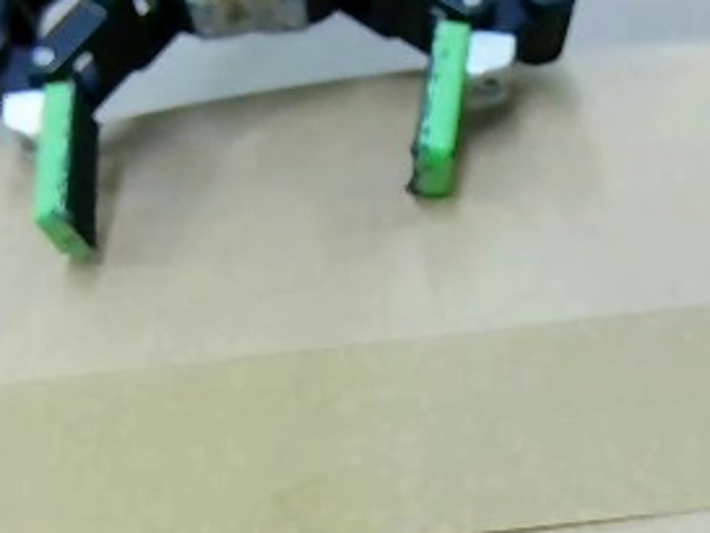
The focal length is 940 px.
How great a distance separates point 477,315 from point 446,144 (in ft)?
0.136

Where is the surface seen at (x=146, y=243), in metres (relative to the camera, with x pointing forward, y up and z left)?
(0.231, 0.006, 0.051)

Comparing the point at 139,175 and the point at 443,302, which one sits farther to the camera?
the point at 139,175

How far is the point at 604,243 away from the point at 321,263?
0.210ft

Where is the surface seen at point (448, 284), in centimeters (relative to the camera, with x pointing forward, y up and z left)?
(20.5, -0.4, -2.0)

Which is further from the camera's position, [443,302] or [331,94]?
[331,94]

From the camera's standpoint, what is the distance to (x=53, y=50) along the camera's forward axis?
0.224m

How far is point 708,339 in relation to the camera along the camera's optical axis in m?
0.184

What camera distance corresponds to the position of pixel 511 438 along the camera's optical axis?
6.86 inches

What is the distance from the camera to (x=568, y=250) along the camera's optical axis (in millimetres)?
207

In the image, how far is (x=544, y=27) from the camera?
229mm

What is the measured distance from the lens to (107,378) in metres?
0.201

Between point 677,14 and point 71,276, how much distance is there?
1.165ft

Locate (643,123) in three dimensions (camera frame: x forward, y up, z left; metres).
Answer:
(0.234, 0.038, -0.073)

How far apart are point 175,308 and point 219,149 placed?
0.058 meters

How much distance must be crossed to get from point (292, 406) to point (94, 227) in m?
0.076

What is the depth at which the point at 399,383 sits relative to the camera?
0.617 feet

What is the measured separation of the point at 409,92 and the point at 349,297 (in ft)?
0.257

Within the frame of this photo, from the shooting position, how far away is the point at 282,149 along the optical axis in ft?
0.818

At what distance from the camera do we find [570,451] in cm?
17.0
